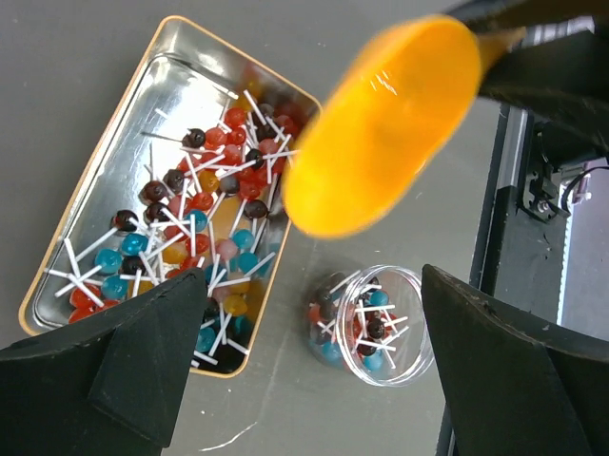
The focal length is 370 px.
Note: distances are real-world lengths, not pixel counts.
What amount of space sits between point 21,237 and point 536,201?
50.0 centimetres

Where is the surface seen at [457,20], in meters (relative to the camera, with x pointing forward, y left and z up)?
(0.173, -0.069, 0.098)

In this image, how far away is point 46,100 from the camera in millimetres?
223

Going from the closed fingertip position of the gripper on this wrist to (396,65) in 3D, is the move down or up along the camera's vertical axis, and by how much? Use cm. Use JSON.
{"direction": "up", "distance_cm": 8.9}

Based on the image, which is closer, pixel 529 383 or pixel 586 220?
pixel 529 383

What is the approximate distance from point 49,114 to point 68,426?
21.8 cm

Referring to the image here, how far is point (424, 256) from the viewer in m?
0.361

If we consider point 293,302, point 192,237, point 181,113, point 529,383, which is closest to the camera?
point 529,383

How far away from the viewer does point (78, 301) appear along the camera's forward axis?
208 mm

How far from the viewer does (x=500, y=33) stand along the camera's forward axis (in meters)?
0.172

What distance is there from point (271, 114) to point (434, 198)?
0.191m

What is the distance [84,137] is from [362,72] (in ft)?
0.595

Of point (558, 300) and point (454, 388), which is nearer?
point (454, 388)

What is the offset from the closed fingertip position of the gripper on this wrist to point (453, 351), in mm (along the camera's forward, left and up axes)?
(-34, -44, -19)

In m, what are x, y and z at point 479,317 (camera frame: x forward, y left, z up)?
(0.097, -0.044, -0.023)

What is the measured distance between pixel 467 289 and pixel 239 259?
168mm

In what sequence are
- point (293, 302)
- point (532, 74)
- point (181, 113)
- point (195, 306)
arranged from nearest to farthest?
point (195, 306), point (532, 74), point (181, 113), point (293, 302)

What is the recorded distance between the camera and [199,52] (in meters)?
0.248

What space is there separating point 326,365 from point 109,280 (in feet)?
0.553

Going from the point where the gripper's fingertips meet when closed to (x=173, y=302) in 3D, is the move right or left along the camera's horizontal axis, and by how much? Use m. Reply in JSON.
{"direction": "left", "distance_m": 0.044}

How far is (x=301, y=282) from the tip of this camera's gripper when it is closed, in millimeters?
145

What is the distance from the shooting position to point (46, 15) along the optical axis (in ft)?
0.748

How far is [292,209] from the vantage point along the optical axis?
0.474 feet

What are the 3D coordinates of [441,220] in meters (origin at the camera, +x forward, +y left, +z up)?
(0.379, -0.134, 0.008)

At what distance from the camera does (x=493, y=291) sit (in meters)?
0.403

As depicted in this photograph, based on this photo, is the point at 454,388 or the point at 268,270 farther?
the point at 268,270

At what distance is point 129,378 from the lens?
0.293 ft
